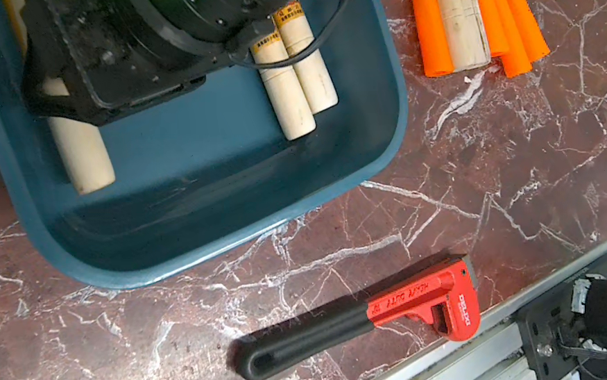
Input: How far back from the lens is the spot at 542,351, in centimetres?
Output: 47.6 centimetres.
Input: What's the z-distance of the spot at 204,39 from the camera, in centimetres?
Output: 16.7 centimetres.
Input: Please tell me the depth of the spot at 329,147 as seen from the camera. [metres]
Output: 0.344 metres.
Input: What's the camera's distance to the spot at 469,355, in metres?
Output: 0.442 metres.
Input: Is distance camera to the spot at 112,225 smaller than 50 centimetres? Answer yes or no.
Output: Yes.
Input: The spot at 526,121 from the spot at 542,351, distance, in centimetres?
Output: 21.0 centimetres.
